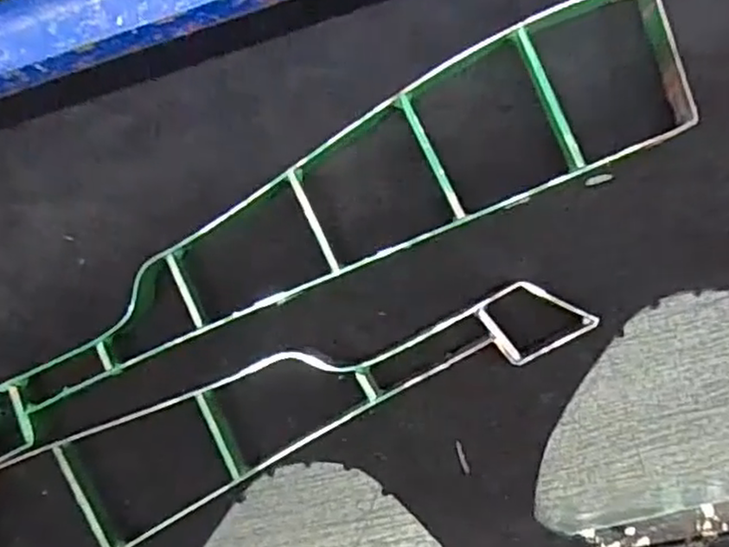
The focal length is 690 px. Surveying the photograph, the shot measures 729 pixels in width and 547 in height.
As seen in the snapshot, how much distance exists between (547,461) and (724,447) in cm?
10.1

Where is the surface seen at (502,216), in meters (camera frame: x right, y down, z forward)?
(0.086, -0.035, 0.429)

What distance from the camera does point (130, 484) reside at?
1.412ft

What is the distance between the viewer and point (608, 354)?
0.41 meters

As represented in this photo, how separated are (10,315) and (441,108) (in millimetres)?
307

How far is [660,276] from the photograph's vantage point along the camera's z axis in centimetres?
41.6

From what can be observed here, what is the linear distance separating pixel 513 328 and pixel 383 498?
0.14 metres

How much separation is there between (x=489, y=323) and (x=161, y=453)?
223 millimetres

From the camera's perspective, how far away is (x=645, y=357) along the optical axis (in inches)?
16.16

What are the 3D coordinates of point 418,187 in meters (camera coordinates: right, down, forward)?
(0.034, -0.053, 0.429)

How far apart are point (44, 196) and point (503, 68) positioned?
0.30 meters

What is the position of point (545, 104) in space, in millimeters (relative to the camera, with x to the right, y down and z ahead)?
(102, -95, 390)

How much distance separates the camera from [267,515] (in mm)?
441

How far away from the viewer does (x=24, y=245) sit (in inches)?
17.54

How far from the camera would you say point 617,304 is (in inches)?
16.46

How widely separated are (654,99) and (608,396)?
177mm

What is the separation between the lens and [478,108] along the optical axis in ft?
1.38

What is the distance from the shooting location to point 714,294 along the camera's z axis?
405 millimetres
